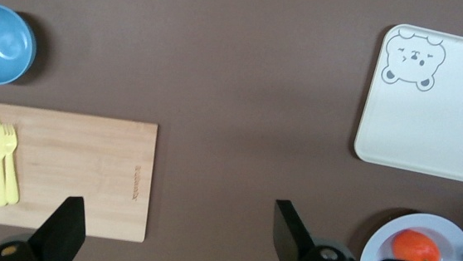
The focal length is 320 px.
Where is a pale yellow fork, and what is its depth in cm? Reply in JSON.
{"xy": [10, 135], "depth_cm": 59.8}
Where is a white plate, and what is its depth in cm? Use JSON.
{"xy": [436, 227], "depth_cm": 62.6}
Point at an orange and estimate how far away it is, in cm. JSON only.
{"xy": [411, 246], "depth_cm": 61.0}
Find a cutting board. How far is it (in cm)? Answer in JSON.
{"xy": [93, 158], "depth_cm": 60.8}
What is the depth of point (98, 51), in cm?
59.5
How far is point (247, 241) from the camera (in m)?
0.644
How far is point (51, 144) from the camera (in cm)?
60.4
